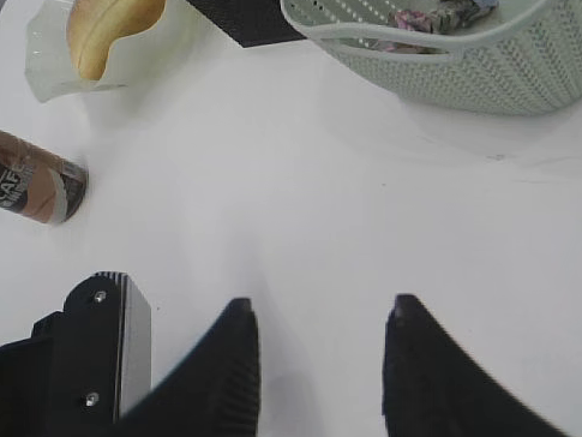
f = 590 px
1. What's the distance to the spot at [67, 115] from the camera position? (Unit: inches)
23.2 inches.
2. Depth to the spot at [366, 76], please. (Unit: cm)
30.5 centimeters.
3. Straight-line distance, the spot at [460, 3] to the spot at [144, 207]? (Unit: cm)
27.4 centimeters.
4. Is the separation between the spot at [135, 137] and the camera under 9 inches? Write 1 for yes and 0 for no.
0
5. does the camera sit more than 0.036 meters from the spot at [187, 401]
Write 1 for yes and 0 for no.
1
